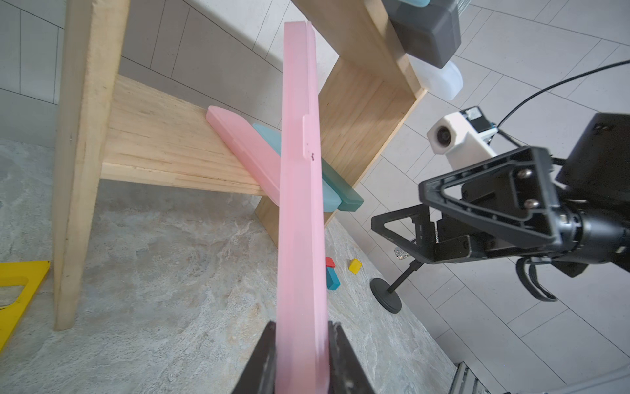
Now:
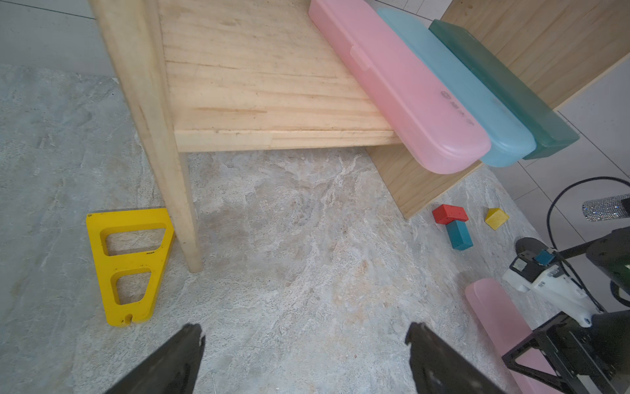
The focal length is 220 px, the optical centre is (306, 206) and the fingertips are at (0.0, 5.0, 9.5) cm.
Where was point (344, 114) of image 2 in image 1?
[227, 173]
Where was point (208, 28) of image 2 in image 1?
[129, 112]
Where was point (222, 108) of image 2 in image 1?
[139, 156]
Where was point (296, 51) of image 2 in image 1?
[194, 135]
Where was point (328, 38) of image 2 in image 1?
[218, 133]
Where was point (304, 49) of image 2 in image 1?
[200, 135]
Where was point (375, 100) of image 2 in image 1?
[248, 169]
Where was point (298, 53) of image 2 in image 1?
[196, 137]
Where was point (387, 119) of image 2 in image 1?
[255, 179]
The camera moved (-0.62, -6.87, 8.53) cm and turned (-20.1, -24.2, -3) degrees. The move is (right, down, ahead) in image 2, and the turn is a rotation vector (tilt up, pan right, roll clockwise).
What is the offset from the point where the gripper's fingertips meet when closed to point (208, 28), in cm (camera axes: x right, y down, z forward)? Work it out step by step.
In image 1: (129, 112)
Lens distortion: small, but non-square pixels can throw off triangulation
Depth by eye ≈ 16.1 cm
Right of the camera ≈ -7.1 cm
Down from the camera ≈ -12.2 cm
From the fingertips = (right, down, depth) − fingertips = (-7.1, -12.2, 16.1) − (0.0, 5.0, 9.5) = (-7.1, -17.2, 6.6) cm
Would closing now pinch that exact spot? no
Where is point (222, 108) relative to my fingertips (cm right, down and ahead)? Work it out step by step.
In image 1: (139, 156)
Lens distortion: small
Without the rotation = (139, 156) rotated by (20.1, 24.2, 3) degrees = (247, 77)
Shift in y = 77 − 108 = -31 px
Pixels from centre = 77 − 206 = -129 px
Depth = (focal length × move down − pixels from centre × move ahead) / shift = (220 × (-6.87) − (-129) × 8.53) / (-31) = (-1511.4 − (-1100.37)) / (-31) = -411.03 / (-31) = 13.3 cm
Right of the camera ≈ -5.0 cm
Down from the camera ≈ -5.5 cm
From the fingertips = (right, down, depth) − fingertips = (-5.0, -5.5, 13.3) − (0.0, 5.0, 9.5) = (-5.0, -10.5, 3.8) cm
Would closing now pinch that exact spot? no
